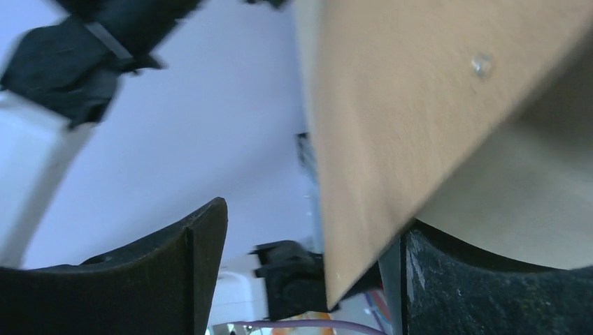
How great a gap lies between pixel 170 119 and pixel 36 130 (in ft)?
0.87

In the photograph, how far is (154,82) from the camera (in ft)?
1.51

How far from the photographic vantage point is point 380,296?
0.42 m

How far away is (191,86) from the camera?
0.48 metres

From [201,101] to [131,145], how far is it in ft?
0.44

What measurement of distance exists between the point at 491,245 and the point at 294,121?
16.69 inches

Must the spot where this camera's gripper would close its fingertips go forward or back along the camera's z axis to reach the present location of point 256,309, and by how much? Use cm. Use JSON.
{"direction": "forward", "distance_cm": 16.7}

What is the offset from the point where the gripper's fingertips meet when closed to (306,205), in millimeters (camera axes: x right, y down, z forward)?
(12, 59, 539)

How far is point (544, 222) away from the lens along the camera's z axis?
15.9cm

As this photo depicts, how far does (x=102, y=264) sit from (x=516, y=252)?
21.1 cm

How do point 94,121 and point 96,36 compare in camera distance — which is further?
point 94,121

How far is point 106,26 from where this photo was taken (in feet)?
0.80

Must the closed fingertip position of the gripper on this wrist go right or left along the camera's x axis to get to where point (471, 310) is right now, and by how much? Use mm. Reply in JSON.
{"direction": "right", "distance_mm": 37}

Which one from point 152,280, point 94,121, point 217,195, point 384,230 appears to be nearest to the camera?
point 152,280

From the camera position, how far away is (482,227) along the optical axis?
20.4 centimetres

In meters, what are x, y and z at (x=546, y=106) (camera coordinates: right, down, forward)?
(0.116, -0.031, 0.142)

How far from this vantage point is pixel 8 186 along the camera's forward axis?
0.24m

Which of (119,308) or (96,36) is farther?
(96,36)

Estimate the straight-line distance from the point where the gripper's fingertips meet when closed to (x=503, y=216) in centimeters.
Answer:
13.0

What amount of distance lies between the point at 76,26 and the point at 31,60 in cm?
4.2

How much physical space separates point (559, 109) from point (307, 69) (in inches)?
14.08

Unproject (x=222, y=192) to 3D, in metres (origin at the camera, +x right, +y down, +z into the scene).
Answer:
(-0.158, 0.040, 0.597)

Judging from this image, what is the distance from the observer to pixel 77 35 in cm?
23.3

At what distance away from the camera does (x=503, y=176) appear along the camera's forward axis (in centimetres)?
17.6

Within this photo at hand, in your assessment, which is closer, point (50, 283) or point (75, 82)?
point (50, 283)

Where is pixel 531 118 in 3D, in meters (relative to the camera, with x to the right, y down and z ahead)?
(0.115, -0.027, 0.150)

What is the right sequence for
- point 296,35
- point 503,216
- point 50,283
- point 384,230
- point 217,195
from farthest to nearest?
point 217,195
point 296,35
point 503,216
point 384,230
point 50,283
